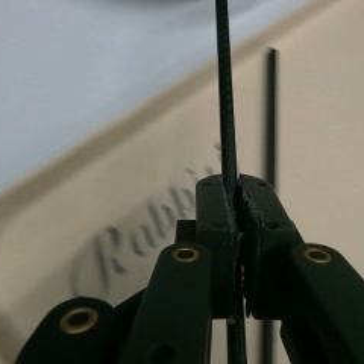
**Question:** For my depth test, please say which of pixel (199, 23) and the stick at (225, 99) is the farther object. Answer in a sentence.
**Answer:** Pixel (199, 23) is the more distant one.

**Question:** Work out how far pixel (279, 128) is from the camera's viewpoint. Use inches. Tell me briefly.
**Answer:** Depth: 7.4 inches.

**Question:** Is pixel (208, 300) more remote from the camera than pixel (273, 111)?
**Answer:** No.

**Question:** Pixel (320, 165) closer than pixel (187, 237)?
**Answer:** No.

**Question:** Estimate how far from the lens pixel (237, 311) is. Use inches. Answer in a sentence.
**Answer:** It's 3.3 inches away.

